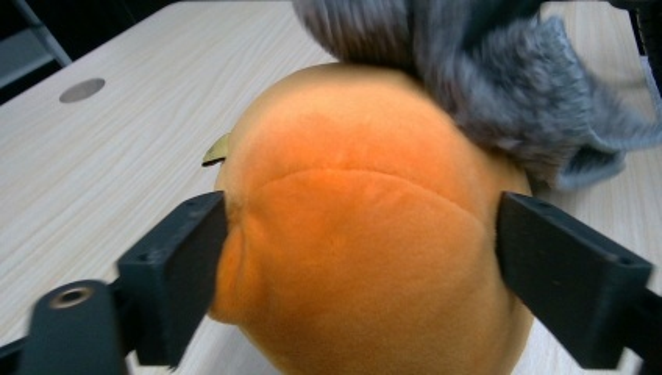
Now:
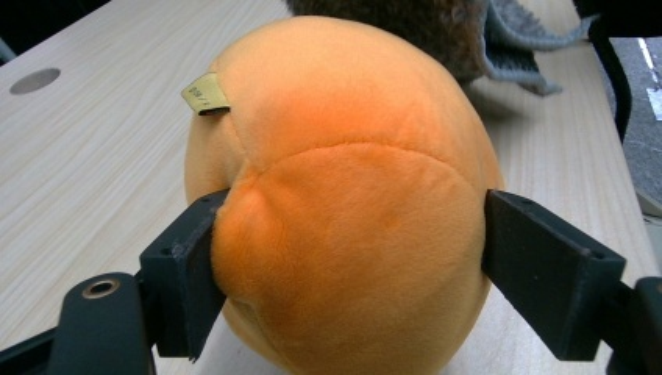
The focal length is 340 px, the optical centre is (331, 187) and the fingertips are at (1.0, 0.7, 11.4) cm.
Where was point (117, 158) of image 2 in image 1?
[151, 172]
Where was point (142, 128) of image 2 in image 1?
[176, 144]
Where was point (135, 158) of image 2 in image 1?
[167, 174]
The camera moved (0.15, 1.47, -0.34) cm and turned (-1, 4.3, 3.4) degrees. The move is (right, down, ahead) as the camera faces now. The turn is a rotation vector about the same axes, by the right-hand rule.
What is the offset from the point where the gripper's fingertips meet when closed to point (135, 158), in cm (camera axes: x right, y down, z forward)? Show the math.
Match in image 1: (167, 174)
Lens distortion: small
Without the rotation = (167, 174) rotated by (1, -4.3, -3.4) degrees = (134, 178)
Disparity in y = 178 − 158 = 20 px
Pixels from centre = 178 − 187 = -9 px
Depth = (focal length × move down − pixels from centre × move ahead) ÷ disparity = (340 × 1.47 − (-9) × (-0.34)) ÷ 20 = (499.8 − 3.06) ÷ 20 = 496.74 ÷ 20 = 24.8 cm
Right of the camera ≈ -14.4 cm
Down from the camera ≈ -2.2 cm
Offset = (right, down, depth) − fingertips = (-14.4, -2.2, 24.8) − (1.0, 0.7, 11.4) = (-15.4, -2.9, 13.4) cm
Between the fingers? no
